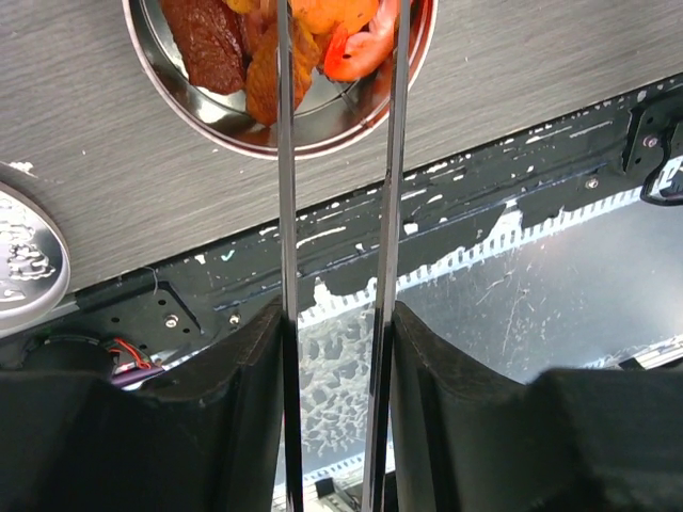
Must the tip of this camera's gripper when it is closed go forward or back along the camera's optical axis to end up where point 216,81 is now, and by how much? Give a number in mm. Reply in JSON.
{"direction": "forward", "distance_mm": 69}

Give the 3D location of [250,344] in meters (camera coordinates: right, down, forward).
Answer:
(-0.022, 0.020, 0.099)

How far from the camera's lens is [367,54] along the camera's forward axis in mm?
224

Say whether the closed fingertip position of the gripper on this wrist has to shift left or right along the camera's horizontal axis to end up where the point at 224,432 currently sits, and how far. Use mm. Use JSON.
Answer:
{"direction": "left", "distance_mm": 17}

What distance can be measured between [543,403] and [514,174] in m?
0.36

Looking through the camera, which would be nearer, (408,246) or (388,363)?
(388,363)

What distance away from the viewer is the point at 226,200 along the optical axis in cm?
30.2

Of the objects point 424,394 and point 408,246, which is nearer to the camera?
point 424,394

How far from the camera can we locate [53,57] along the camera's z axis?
218mm

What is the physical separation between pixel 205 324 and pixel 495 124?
294 millimetres

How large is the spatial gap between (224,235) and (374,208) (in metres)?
0.12

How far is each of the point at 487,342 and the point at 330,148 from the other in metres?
0.39

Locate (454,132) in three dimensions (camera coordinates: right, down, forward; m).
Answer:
(0.085, -0.095, 0.317)

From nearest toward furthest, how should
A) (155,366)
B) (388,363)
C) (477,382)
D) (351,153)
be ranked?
1. (477,382)
2. (388,363)
3. (351,153)
4. (155,366)

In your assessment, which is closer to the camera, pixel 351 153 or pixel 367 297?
pixel 351 153

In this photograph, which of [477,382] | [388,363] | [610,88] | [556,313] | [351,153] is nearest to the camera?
[477,382]

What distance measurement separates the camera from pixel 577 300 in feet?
1.72

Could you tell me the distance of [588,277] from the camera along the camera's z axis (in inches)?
19.54

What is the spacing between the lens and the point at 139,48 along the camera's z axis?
0.17 m

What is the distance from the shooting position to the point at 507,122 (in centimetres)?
32.3

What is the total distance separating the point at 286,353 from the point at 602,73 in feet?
1.09

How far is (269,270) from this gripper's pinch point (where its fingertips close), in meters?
0.21

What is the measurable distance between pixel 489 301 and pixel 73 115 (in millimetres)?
417

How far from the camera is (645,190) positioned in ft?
1.23

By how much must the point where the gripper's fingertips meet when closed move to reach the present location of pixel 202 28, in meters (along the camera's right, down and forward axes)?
(-0.066, -0.129, 0.052)

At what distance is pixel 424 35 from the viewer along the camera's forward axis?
202 mm

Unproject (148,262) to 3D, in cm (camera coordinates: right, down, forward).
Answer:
(-14.7, 0.4, 31.8)
